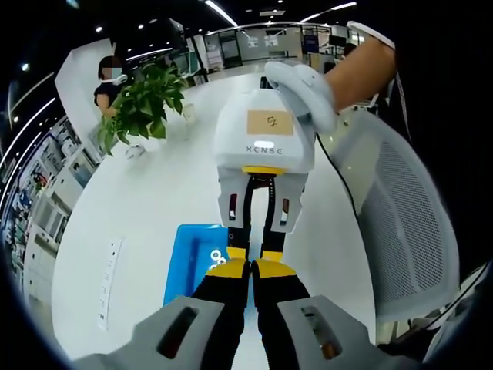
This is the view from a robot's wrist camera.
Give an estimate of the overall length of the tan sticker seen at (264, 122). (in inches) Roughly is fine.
Looks like 1 in.
